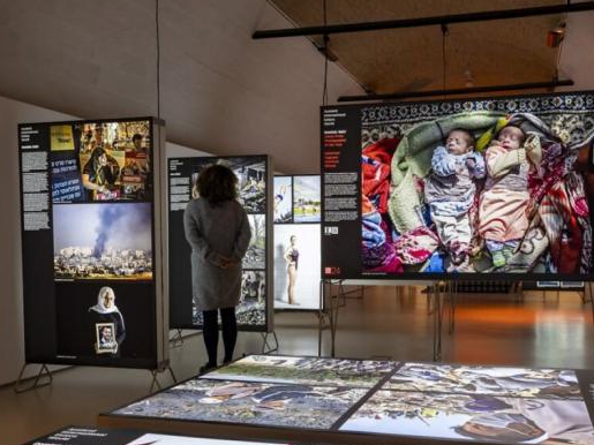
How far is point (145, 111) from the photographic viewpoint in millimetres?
8712

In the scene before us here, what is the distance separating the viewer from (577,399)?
2.30 m

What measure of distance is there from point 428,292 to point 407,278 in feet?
26.6

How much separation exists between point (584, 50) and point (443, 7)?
10.1ft

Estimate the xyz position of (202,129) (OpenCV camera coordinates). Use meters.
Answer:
(-1.39, -1.36, 10.40)

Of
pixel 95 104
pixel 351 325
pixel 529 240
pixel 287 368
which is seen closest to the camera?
pixel 287 368

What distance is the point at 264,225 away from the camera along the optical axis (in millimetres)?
7941

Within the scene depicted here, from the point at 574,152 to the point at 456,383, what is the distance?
2.84 m

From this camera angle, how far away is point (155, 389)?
6080 mm

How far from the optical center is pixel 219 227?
610 centimetres

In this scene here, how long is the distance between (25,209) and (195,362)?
7.80 ft

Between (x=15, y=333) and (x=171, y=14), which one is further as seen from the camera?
(x=171, y=14)

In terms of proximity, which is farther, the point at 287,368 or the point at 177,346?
the point at 177,346

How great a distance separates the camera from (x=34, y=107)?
265 inches

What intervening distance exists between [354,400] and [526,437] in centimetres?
63

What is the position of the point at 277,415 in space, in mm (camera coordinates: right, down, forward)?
(-60, 591, 2148)

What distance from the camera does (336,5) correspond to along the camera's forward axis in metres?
12.6

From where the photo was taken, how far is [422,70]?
1690 centimetres

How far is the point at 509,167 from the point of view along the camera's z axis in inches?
192

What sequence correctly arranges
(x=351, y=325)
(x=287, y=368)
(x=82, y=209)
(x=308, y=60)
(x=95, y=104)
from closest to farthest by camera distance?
1. (x=287, y=368)
2. (x=82, y=209)
3. (x=95, y=104)
4. (x=351, y=325)
5. (x=308, y=60)

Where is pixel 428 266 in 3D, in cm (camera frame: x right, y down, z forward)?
(98, 33, 519)

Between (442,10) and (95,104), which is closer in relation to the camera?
(95,104)

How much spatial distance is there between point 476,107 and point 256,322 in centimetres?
405
